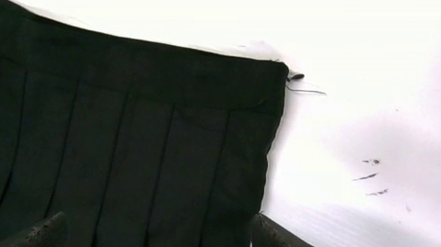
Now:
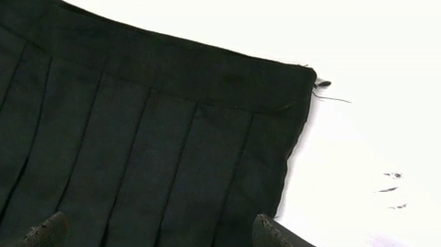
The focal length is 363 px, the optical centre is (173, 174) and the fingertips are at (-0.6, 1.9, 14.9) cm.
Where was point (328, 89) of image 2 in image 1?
[301, 82]
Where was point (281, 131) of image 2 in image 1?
[258, 127]
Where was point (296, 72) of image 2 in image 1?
[268, 67]
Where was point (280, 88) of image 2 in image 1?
[253, 84]
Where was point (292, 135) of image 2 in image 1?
[269, 129]
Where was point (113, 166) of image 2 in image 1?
[96, 174]
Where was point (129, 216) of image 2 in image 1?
[116, 222]
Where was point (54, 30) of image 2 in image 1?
[27, 43]
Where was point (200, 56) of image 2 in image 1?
[173, 58]
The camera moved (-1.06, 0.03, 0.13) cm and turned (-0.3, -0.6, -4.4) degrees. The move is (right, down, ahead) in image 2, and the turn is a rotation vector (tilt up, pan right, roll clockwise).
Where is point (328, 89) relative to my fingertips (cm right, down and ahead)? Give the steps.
Same point in image 1: (301, 82)
Lens distortion: small
Without the rotation = (301, 82) rotated by (0.3, 0.6, 4.4) degrees = (312, 90)
Parallax in x = 312 − 328 = -16 px
Pixels from centre = 312 − 173 = 139 px
Depth = (focal length × move right − pixels from centre × move ahead) ÷ parallax = (363 × (-1.06) − 139 × 0.13) ÷ (-16) = (-384.78 − 18.07) ÷ (-16) = -402.85 ÷ (-16) = 25.2 cm
Right of the camera ≈ 10.9 cm
Down from the camera ≈ -6.0 cm
Offset = (right, down, depth) − fingertips = (10.9, -6.0, 25.2) − (-0.6, 1.9, 14.9) = (11.5, -7.9, 10.3) cm
Is that point where the fingertips would close? no
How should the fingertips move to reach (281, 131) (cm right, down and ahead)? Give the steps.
Same point in image 1: (258, 127)
Lens distortion: small
Without the rotation = (258, 127) rotated by (0.3, 0.6, 4.4) degrees = (266, 132)
Parallax in x = 266 − 281 = -15 px
Pixels from centre = 266 − 173 = 93 px
Depth = (focal length × move right − pixels from centre × move ahead) ÷ parallax = (363 × (-1.06) − 93 × 0.13) ÷ (-15) = (-384.78 − 12.09) ÷ (-15) = -396.87 ÷ (-15) = 26.5 cm
Right of the camera = (x − centre x) × depth ÷ focal length = (281 − 173) × 26.5 ÷ 363 = 7.9 cm
Down from the camera = (y − centre y) × depth ÷ focal length = (131 − 174) × 26.5 ÷ 363 = -3.1 cm
Offset = (right, down, depth) − fingertips = (7.9, -3.1, 26.5) − (-0.6, 1.9, 14.9) = (8.5, -5.0, 11.6) cm
Is that point where the fingertips would close? no
